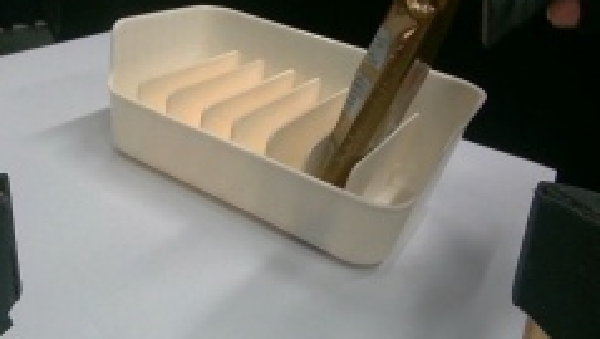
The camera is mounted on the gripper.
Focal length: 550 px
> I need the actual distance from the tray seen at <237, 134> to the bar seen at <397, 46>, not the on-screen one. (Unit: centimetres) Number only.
10.8
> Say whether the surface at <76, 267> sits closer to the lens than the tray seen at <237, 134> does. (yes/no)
Yes
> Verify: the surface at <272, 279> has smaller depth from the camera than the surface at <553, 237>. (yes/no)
No
